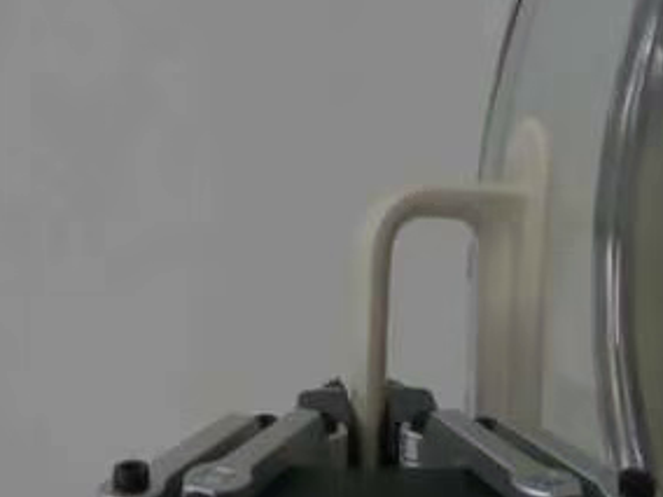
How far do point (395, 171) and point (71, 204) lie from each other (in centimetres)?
22.2

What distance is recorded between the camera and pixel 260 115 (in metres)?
0.52

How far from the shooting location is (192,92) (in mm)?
515

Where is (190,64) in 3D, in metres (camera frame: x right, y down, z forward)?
(-0.095, -0.125, 0.513)

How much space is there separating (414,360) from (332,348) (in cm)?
5.7

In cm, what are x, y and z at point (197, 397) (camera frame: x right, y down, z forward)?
(-9.2, 10.2, 53.5)

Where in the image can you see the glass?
(587, 124)

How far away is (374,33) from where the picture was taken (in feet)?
1.67

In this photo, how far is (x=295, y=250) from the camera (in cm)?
52.5

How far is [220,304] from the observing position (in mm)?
529

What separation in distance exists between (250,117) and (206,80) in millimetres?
39

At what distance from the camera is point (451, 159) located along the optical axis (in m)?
0.52

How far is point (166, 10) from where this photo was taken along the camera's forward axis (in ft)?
1.67

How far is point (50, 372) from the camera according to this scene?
534mm

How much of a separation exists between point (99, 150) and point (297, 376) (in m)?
0.21
